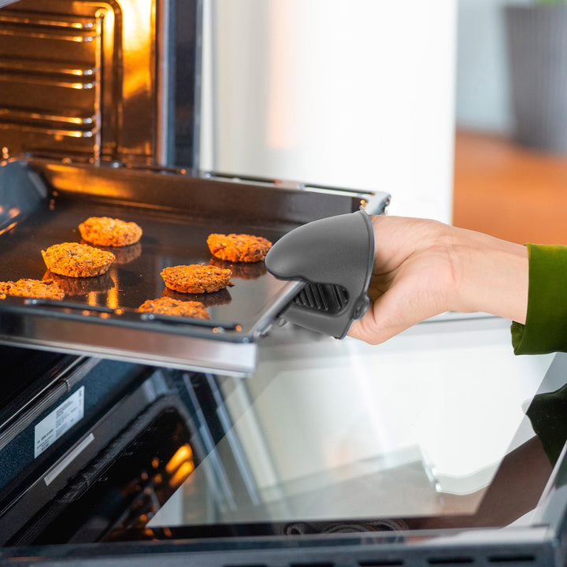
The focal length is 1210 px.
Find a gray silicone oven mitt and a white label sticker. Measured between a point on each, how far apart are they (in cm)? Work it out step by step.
Gray silicone oven mitt: pixel (327, 272), depth ≈ 94.3 cm
White label sticker: pixel (59, 421), depth ≈ 99.1 cm
Gap across the image ≈ 24.9 cm
Depth gap = 99.1 − 94.3 = 4.8 cm
Straight-line distance = √(gap across the image² + depth gap²) = √(24.9² + 4.8²) = 25.4 cm
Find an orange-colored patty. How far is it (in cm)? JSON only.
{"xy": [196, 278], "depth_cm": 103.5}
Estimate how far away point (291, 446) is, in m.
0.979
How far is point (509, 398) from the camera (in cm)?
102.5
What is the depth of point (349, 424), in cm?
100.8
